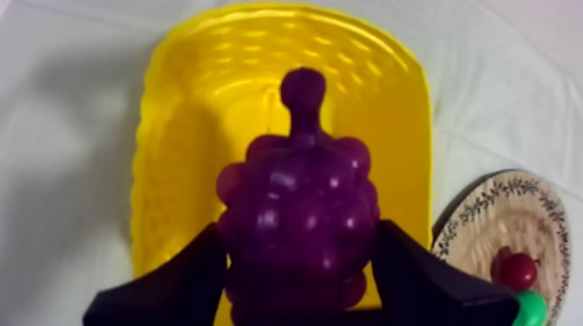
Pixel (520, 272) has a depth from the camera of 31.9cm.
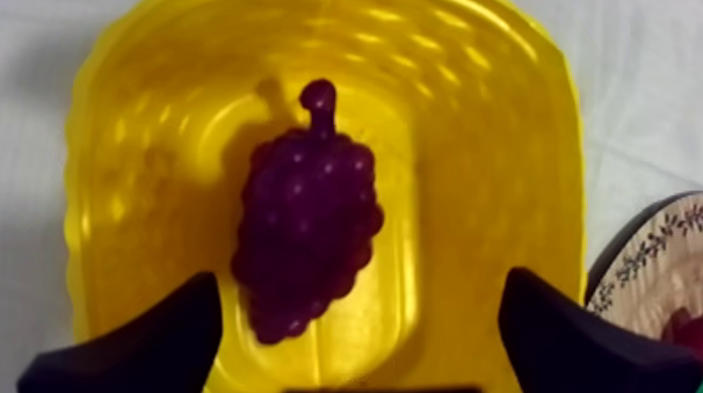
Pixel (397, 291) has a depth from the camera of 25.9cm.
